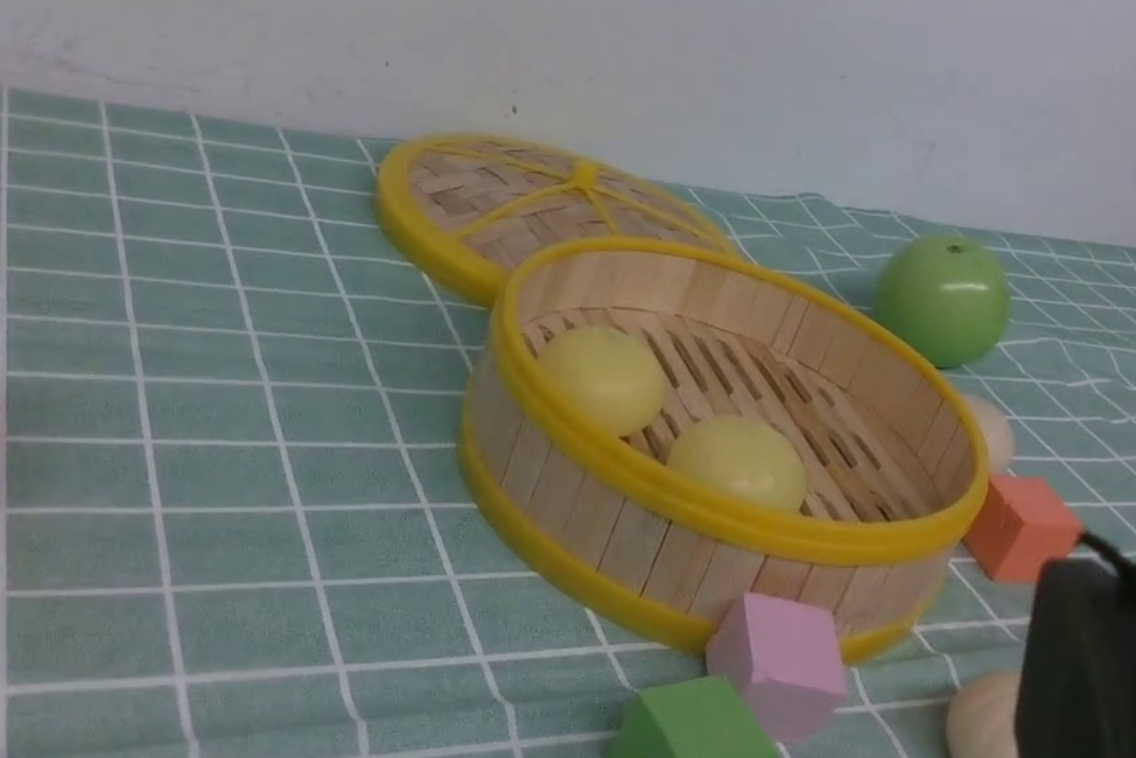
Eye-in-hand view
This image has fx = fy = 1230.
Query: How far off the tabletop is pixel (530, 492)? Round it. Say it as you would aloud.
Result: One inch
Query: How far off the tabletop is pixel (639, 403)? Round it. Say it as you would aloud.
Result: Two inches
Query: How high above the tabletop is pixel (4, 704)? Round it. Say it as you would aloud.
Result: Zero inches
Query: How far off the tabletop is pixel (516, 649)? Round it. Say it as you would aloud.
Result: Zero inches
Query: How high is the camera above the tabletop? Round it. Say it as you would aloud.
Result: Eleven inches
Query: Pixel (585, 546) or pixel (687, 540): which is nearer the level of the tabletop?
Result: Pixel (585, 546)
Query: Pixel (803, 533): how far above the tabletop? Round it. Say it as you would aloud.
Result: Two inches
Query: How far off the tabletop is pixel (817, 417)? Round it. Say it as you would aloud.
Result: One inch
